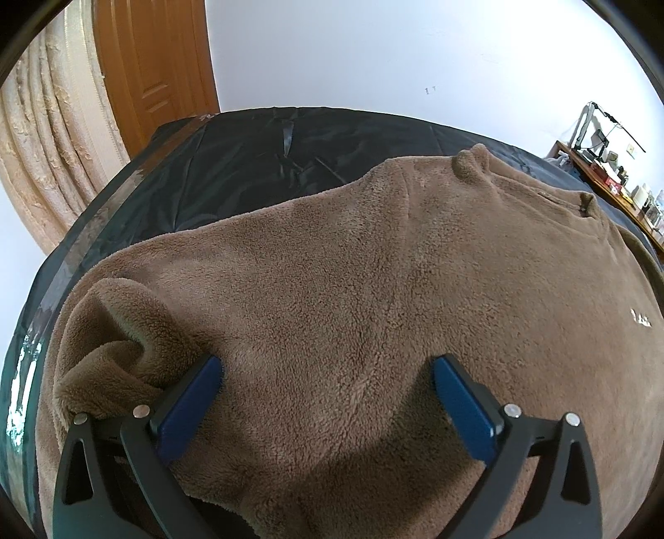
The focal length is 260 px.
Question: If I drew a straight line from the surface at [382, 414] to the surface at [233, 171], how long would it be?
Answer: The distance is about 220 mm.

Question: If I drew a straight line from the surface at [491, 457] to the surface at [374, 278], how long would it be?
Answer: The distance is about 98 mm.

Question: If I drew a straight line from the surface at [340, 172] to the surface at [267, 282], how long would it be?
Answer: The distance is about 128 mm.

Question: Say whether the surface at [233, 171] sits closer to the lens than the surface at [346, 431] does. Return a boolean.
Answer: False

